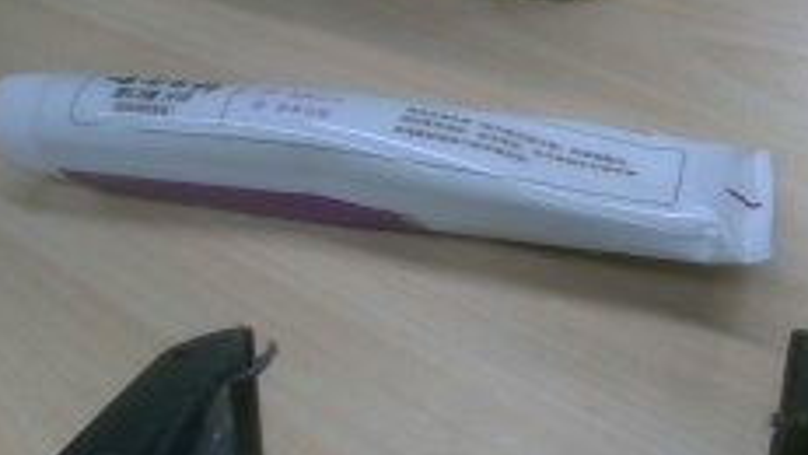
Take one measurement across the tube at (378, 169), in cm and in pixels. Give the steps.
Physical size ~ 2.6 cm
Endpoints: (374, 209), (387, 98)
Size in pixels = sqrt((387 - 374)**2 + (209 - 98)**2) = 112 px
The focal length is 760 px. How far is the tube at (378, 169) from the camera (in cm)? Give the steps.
Distance from the camera = focal length * physical size / size in pixels = 760 * 2.6 / 112 = 17.6 cm
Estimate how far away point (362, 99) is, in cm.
17.7
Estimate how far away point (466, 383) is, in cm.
16.0
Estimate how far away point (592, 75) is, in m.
0.21
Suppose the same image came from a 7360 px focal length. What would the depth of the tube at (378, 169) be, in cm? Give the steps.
Distance from the camera = focal length * physical size / size in pixels = 7360 * 2.6 / 112 = 170.9 cm
